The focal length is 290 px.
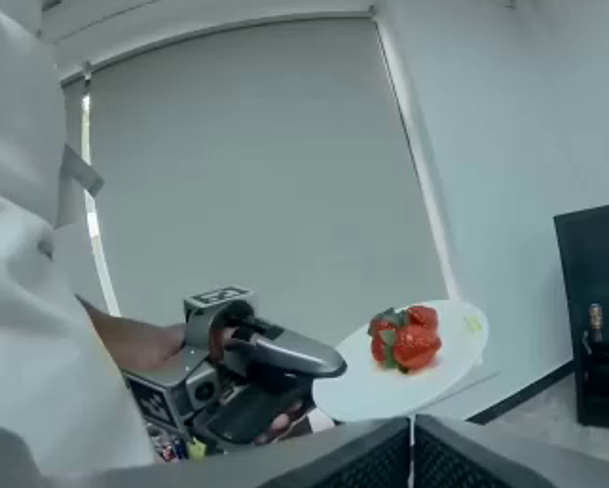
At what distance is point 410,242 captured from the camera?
1435 mm

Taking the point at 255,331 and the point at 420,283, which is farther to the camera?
the point at 420,283

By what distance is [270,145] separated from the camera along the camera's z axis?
4.968ft

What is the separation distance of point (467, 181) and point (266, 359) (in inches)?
55.90

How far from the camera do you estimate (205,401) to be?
0.716 ft

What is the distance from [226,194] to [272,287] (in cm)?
50.4

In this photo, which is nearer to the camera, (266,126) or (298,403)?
(298,403)

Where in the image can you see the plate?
(450, 359)

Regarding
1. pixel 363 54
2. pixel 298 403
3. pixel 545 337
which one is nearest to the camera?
pixel 298 403

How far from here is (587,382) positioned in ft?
2.506

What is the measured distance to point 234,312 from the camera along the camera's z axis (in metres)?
0.283

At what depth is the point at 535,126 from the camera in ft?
4.255

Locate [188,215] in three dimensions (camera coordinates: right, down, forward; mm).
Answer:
(-572, -142, 1499)

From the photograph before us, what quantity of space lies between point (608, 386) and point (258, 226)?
1.861 metres

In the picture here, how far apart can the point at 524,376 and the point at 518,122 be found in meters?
1.537

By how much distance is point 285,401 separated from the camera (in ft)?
0.738

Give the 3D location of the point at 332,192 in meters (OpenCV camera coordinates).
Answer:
(0.136, -0.260, 1.479)

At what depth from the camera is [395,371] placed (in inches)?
7.79

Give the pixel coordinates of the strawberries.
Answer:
[406,335]
